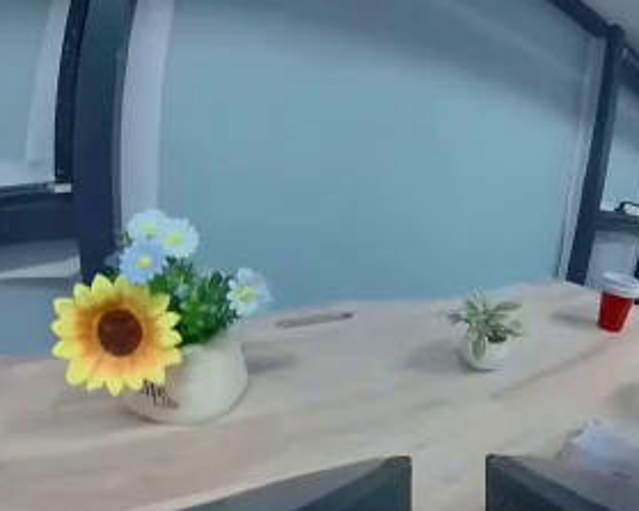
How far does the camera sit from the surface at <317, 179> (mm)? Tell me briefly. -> About 895 millimetres.
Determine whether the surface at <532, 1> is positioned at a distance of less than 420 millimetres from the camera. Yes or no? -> No.
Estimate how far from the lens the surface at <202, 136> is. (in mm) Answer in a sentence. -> That's 796 millimetres.
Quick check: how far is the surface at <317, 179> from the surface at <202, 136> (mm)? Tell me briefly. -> Close to 284 millimetres.
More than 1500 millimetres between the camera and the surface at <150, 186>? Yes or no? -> No.
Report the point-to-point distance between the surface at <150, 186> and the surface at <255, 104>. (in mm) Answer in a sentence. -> They're about 290 millimetres apart.
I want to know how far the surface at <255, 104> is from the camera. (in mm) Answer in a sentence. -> I'd say 810 millimetres.
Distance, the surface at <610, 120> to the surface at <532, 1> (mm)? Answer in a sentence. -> It's about 608 millimetres.
